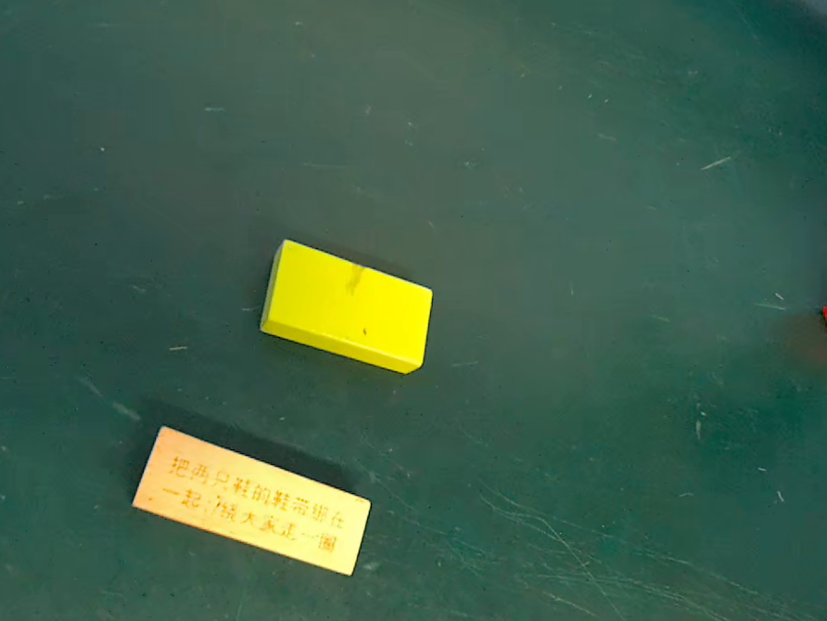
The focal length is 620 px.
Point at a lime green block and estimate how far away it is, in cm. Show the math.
Position in the image: (347, 307)
Edge pixels: (269, 284), (427, 332)
Apparent size = √((427 - 269)² + (332 - 284)²) = 165 px
Actual size ≈ 5.9 cm
Distance from the camera = focal length · actual size / apparent size = 620 · 5.9 / 165 = 22.2 cm
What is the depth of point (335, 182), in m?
0.246
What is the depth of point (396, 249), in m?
0.248
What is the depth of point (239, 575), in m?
0.206
